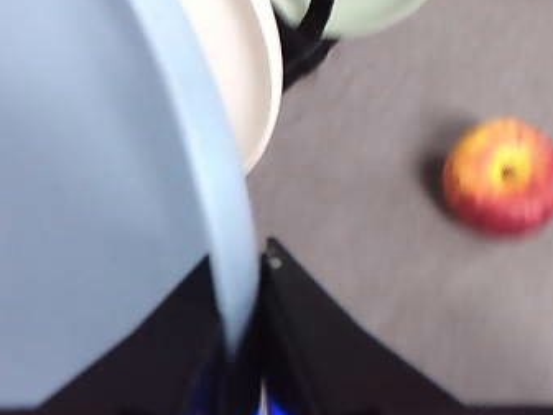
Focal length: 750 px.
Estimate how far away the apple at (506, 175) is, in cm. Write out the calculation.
Physical size ≈ 7.5 cm
Edge pixels: (479, 230), (531, 127)
Size in the image = √((531 − 479)² + (230 − 127)²) = 115 px
Distance from the camera = focal length × physical size ÷ size in the image = 750 × 7.5 ÷ 115 = 48.9 cm
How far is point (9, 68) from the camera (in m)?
0.16
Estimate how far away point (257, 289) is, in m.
0.11
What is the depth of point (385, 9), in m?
0.48
